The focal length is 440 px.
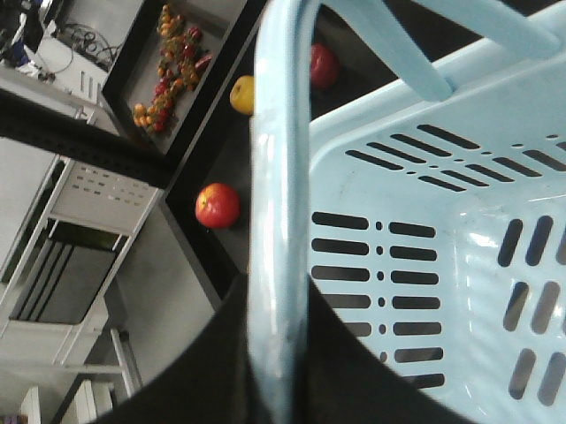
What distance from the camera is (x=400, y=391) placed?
0.222 feet

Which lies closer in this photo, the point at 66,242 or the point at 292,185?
the point at 292,185

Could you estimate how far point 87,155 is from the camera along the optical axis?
94.3 cm

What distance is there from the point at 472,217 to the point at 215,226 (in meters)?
0.63

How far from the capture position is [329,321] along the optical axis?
91 millimetres

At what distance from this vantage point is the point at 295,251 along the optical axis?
8.5cm

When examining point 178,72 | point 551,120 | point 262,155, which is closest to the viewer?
point 262,155

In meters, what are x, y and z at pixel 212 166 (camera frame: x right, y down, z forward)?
(-0.146, -0.064, 1.054)

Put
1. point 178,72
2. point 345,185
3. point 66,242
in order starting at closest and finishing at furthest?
point 345,185 < point 178,72 < point 66,242

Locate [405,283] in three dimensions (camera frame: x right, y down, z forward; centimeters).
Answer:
(9.0, 6.2, 30.0)

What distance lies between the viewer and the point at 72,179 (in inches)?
64.72

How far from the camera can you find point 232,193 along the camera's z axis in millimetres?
894

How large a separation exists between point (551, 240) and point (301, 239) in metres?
0.24

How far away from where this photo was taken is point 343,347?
0.08 meters

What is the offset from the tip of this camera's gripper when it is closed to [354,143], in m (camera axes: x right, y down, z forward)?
(0.043, -0.057, 0.116)

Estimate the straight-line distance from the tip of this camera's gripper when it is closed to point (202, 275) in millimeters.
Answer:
736

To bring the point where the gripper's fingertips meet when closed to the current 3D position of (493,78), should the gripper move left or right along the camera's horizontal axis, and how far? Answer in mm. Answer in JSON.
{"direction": "right", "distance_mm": 87}

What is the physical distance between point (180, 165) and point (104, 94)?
769 millimetres

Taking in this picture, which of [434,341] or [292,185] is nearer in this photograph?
[292,185]

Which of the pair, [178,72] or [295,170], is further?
[178,72]

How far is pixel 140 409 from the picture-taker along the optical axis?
60mm

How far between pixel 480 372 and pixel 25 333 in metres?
2.12

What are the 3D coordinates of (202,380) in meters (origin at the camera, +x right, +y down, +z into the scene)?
(-0.011, 0.030, 0.070)

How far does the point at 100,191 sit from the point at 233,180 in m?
0.95

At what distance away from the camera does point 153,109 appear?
4.471 feet

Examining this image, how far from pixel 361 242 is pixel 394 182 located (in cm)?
4.5

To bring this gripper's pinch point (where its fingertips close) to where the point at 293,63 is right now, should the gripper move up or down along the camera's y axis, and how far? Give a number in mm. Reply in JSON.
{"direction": "up", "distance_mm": 57}
